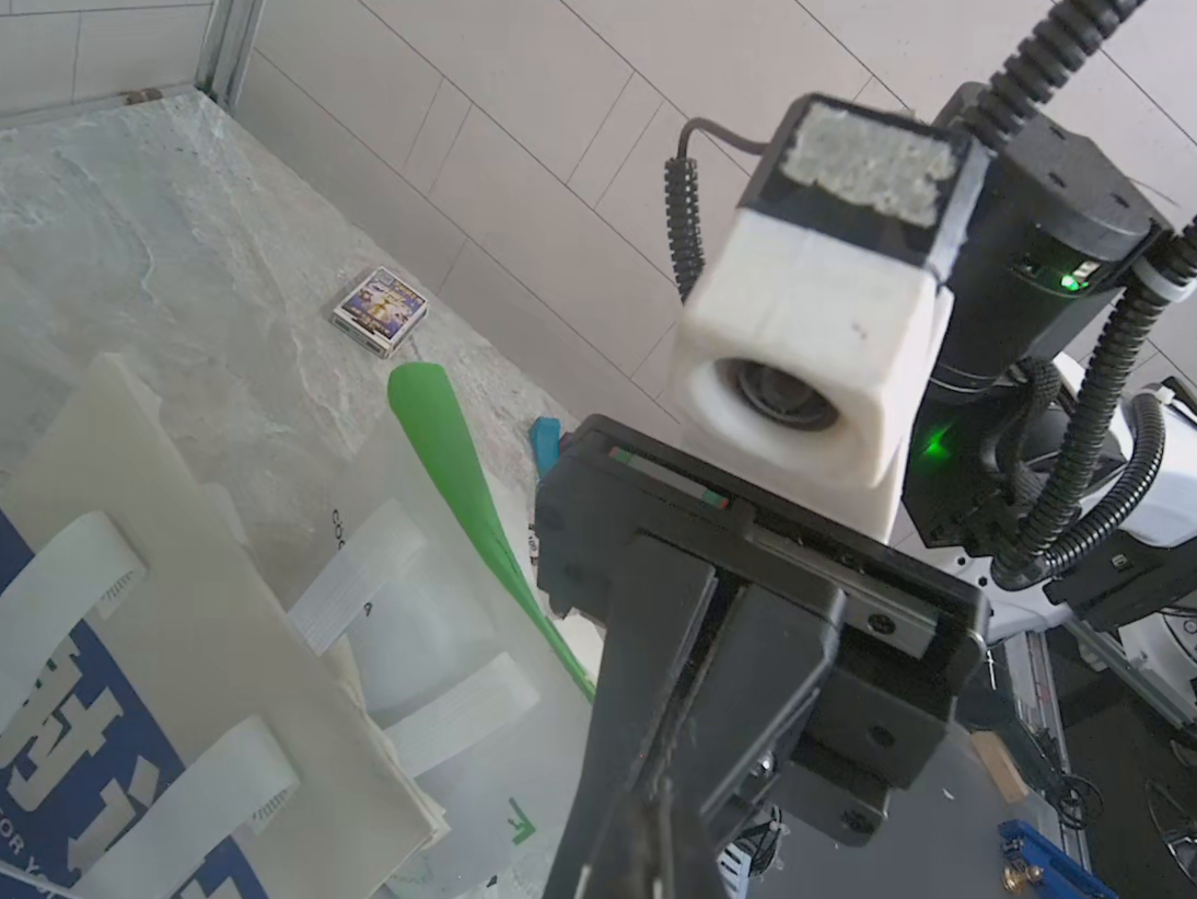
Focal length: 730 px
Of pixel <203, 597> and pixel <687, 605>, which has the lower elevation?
pixel <203, 597>
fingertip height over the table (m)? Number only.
0.426
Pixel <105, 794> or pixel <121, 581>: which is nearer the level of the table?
pixel <105, 794>
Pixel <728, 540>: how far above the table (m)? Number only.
0.414
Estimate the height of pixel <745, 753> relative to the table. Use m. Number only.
0.407
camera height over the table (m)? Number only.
0.511
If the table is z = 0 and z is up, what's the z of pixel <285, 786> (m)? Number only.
0.235
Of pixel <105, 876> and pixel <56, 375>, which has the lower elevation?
pixel <56, 375>
